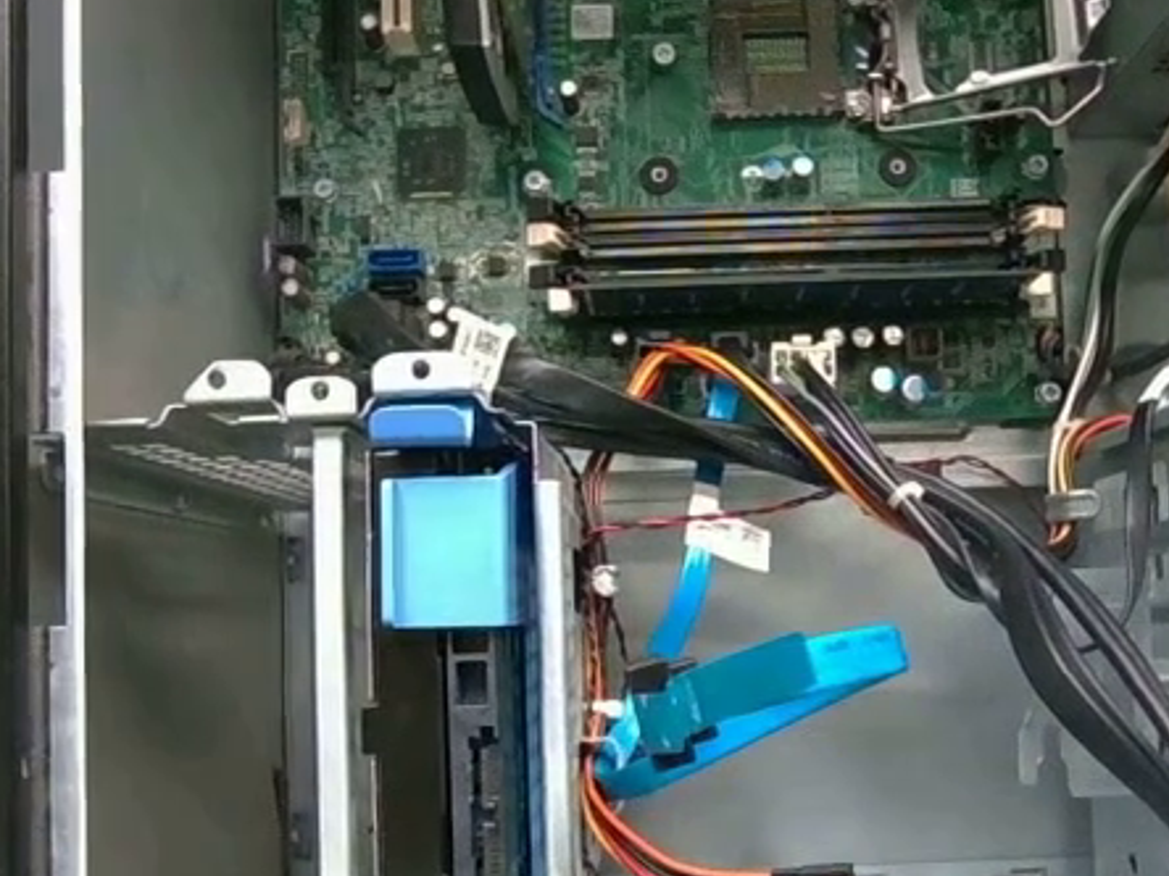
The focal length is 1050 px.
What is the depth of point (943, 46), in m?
0.324
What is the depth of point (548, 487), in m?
0.192
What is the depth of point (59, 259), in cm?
17.3
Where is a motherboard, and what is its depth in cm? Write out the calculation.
Pixel: (585, 132)
Edge pixels: (280, 170), (1059, 170)
Apparent size = 1059 − 280 = 779 px
Real size ≈ 24.5 cm
Distance = focal length × real size / apparent size = 1050 × 24.5 / 779 = 33.0 cm
